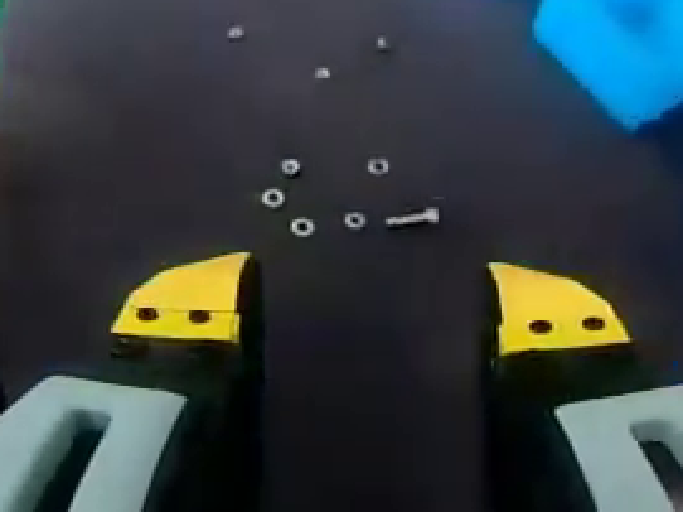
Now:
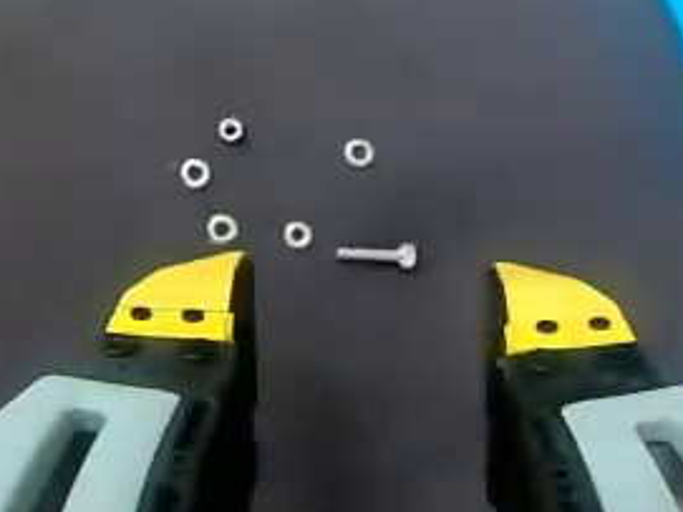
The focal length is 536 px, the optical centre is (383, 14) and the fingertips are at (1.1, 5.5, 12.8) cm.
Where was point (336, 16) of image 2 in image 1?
[337, 96]
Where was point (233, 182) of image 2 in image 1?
[299, 199]
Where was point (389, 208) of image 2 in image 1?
[409, 195]
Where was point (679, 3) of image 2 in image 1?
[560, 49]
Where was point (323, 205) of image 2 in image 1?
[367, 199]
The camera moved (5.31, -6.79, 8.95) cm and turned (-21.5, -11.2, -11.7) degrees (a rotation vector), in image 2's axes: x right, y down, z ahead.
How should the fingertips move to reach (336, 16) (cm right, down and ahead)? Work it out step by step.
In image 1: (337, 96)
Lens distortion: small
Without the rotation = (337, 96) rotated by (21.5, 11.2, 11.7) degrees = (448, -107)
Parallax in y = -107 - 16 = -123 px
Pixels from centre = -107 - 14 = -121 px
Depth = (focal length * move down - pixels from centre * move ahead) / parallax = (536 * (-6.79) - (-121) * 8.95) / (-123) = (-3639.44 - (-1082.95)) / (-123) = -2556.49 / (-123) = 20.8 cm
Right of the camera = (x - centre x) * depth / focal length = (336 - 383) * 20.8 / 536 = -1.8 cm
Down from the camera = (y - centre y) * depth / focal length = (16 - 14) * 20.8 / 536 = 0.1 cm
From the fingertips = (right, down, depth) - fingertips = (-1.8, 0.1, 20.8) - (1.1, 5.5, 12.8) = (-2.9, -5.4, 8.0) cm
Between the fingers? no
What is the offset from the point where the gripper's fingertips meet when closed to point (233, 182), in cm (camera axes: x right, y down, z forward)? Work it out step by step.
In image 1: (299, 199)
Lens distortion: large, but it mostly cancels out here
Without the rotation = (299, 199) rotated by (21.5, 11.2, 11.7) degrees = (393, -18)
Parallax in y = -18 - 182 = -200 px
Pixels from centre = -18 - 14 = -32 px
Depth = (focal length * move down - pixels from centre * move ahead) / parallax = (536 * (-6.79) - (-32) * 8.95) / (-200) = (-3639.44 - (-286.4)) / (-200) = -3353.04 / (-200) = 16.8 cm
Right of the camera ~ -5.0 cm
Down from the camera ~ 5.6 cm
From the fingertips = (right, down, depth) - fingertips = (-5.0, 5.6, 16.8) - (1.1, 5.5, 12.8) = (-6.1, 0.1, 4.0) cm
Between the fingers? no
